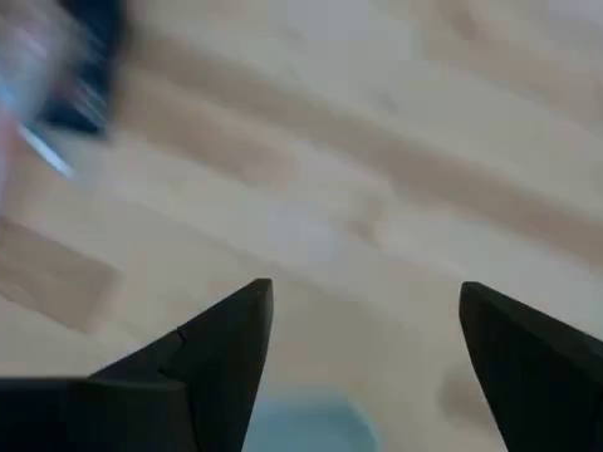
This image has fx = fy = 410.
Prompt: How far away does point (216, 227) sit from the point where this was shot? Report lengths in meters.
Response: 0.288

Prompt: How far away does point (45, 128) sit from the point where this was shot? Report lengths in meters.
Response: 0.303

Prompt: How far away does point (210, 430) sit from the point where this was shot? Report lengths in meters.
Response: 0.068

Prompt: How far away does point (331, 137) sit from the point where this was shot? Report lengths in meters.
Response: 0.299

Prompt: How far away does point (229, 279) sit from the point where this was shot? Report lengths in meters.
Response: 0.280

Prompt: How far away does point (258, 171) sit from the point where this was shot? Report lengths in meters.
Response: 0.295

